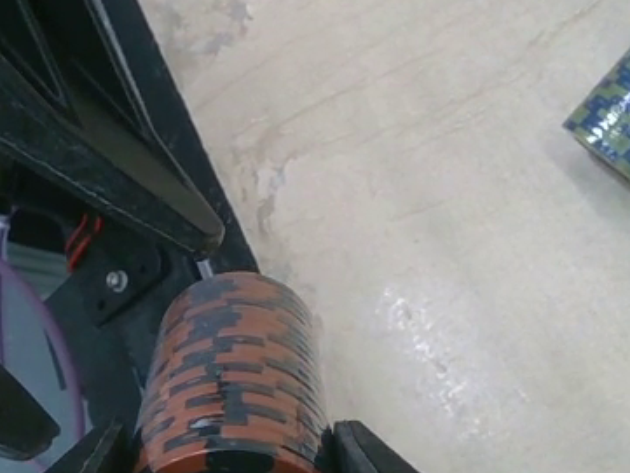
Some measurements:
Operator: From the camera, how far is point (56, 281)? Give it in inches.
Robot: Its depth is about 20.1 in.
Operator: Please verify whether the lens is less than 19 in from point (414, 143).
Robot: Yep
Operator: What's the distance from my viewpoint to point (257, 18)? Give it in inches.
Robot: Roughly 18.0 in from the viewpoint.
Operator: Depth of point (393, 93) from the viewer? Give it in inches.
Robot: About 15.4 in from the camera.
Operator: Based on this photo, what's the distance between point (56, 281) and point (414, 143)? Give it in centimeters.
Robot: About 27.4 cm apart.
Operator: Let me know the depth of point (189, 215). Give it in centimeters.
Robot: Looks like 14.2 cm.
